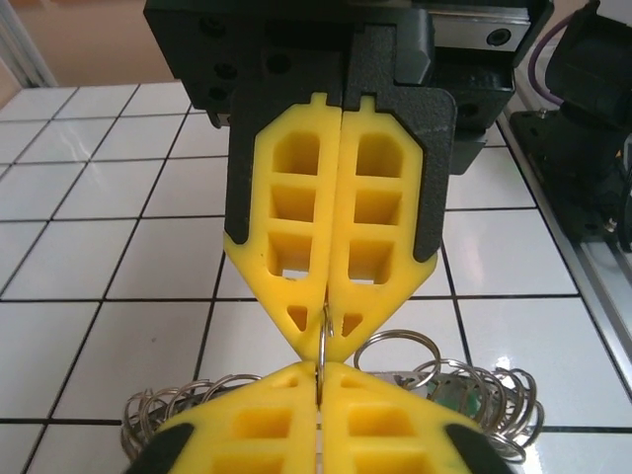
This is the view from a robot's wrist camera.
Depth-wise, of pixel (158, 306) and pixel (305, 16), the nearer is pixel (305, 16).
Between pixel (326, 414) and pixel (155, 340), the one more in the foreground is pixel (326, 414).
The distance from the camera to pixel (588, 408) is 25.4 cm.
The depth of pixel (302, 37) is 9.7 cm.
